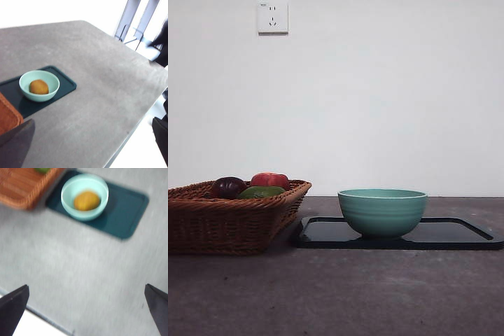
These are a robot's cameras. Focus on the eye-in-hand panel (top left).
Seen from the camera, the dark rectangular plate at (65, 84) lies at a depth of 62.6 cm.
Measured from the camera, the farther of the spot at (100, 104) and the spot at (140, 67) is the spot at (140, 67).
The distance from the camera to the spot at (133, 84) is 75.1 cm.
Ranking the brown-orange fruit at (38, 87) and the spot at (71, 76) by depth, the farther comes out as the spot at (71, 76).
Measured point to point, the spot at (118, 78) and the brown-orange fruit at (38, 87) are 39.3 cm apart.
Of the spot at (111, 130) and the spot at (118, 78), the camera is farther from the spot at (118, 78).
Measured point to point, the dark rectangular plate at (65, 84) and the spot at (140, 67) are 49.5 cm apart.
